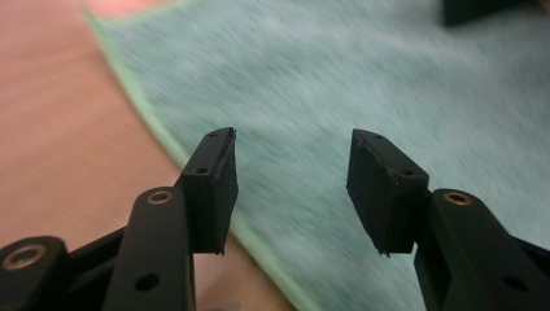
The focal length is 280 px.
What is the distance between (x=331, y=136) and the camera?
0.155 meters

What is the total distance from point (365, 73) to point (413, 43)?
48 mm

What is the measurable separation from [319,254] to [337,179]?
0.129ft

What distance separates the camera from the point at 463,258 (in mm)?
54

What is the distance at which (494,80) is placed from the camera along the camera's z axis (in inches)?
7.39

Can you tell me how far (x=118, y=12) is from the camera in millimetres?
174

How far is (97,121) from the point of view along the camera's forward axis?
14.3 centimetres

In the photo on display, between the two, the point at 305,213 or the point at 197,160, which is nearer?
the point at 197,160

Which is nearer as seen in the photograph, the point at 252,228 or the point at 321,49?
the point at 252,228

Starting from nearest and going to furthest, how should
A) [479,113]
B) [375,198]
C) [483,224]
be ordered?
[483,224]
[375,198]
[479,113]

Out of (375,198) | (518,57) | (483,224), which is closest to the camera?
(483,224)

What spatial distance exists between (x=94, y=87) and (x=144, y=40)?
41 millimetres

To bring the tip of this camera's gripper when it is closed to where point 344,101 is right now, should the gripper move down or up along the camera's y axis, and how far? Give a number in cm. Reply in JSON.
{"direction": "up", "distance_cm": 3.4}

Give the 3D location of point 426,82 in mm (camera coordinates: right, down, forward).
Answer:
(98, -48, 182)

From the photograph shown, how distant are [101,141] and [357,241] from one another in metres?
0.133

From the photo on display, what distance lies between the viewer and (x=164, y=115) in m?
0.149

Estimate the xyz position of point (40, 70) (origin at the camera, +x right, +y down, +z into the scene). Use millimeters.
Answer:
(-127, -46, 151)

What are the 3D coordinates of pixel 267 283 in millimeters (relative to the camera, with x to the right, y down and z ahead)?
(-3, 55, 121)

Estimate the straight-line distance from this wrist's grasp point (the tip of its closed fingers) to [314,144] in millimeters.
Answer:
41

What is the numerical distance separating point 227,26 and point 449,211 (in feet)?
0.540

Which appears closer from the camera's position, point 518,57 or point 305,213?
point 305,213

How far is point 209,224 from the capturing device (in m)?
0.075

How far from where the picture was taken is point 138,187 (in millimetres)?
131

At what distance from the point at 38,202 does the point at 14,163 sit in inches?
0.91

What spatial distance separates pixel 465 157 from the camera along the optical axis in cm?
16.2

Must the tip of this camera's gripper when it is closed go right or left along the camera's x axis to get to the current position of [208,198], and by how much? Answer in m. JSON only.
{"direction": "left", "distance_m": 0.027}

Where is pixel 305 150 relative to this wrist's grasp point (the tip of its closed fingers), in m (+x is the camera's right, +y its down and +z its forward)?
(0.006, -0.004, 0.036)
